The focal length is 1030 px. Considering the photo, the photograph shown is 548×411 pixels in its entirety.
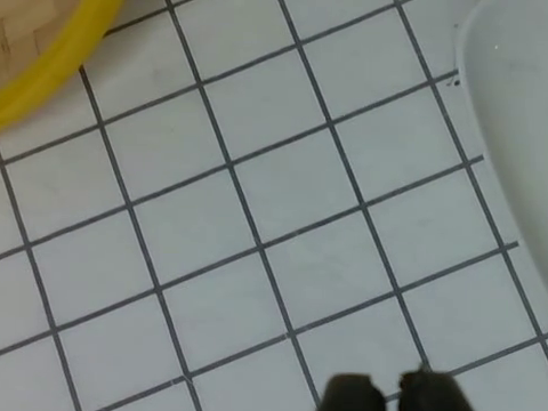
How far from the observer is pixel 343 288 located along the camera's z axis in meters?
0.431

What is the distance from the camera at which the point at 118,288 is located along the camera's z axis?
45.0cm

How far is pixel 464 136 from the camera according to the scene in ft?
1.423

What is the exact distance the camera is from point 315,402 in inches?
16.71

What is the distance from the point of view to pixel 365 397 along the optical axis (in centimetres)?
10.7

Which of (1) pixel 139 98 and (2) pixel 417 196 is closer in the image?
(2) pixel 417 196

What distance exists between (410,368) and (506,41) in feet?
0.463

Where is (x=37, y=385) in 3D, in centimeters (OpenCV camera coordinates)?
(-9.9, 7.6, 44.8)

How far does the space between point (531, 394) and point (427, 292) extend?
5.8 centimetres

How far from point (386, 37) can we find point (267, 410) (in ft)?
0.552

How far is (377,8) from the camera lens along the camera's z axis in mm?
453

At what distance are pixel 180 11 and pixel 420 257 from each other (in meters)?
0.156

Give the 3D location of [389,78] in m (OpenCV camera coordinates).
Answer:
(0.050, -0.056, 0.445)

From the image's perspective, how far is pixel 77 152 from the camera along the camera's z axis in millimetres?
466

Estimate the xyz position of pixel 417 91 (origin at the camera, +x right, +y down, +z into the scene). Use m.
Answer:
(0.062, -0.049, 0.441)

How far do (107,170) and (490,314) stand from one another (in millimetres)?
178

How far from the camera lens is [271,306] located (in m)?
0.436

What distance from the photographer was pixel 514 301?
1.366 ft

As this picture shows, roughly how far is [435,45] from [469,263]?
97 millimetres

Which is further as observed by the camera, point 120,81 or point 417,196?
point 120,81
